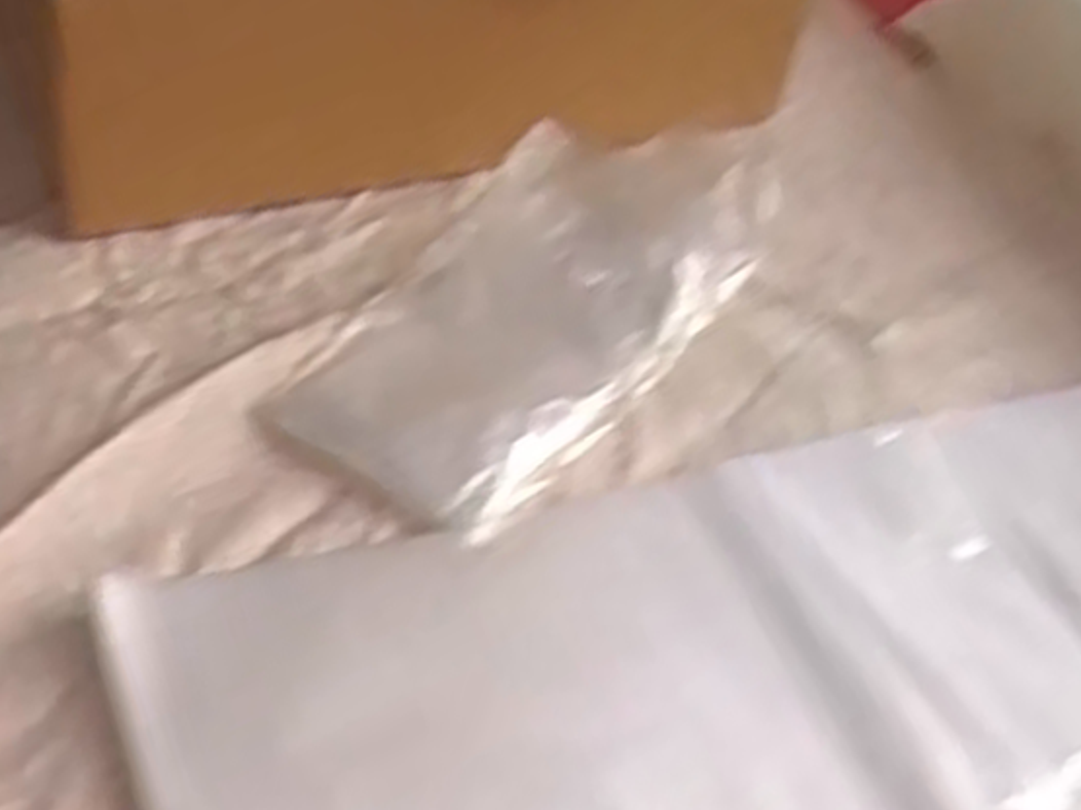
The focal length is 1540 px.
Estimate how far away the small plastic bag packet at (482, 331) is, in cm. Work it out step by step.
Opposite edges: (753, 131), (389, 501)
Physical size ≈ 15.6 cm
Size in pixels = √((753 − 389)² + (501 − 131)²) = 519 px
Depth = focal length × physical size / size in pixels = 1540 × 15.6 / 519 = 46.3 cm
